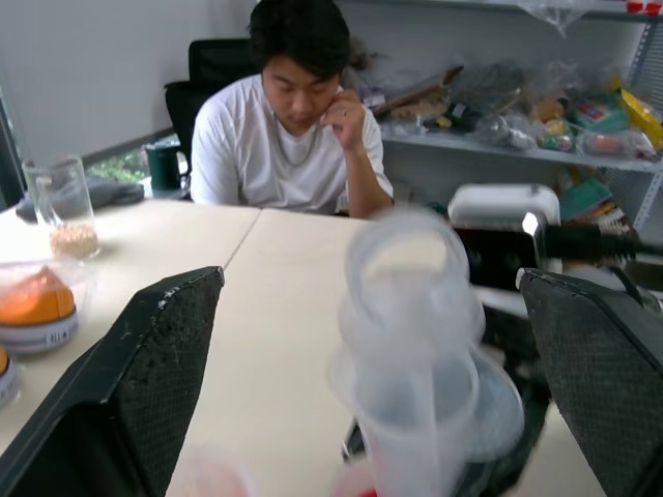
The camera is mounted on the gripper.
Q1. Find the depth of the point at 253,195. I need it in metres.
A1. 1.017

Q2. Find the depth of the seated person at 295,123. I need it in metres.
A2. 0.901

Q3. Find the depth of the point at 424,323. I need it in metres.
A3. 0.113

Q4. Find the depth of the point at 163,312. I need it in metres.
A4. 0.070

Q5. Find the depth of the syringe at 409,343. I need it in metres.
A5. 0.115

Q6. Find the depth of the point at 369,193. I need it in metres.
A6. 0.909

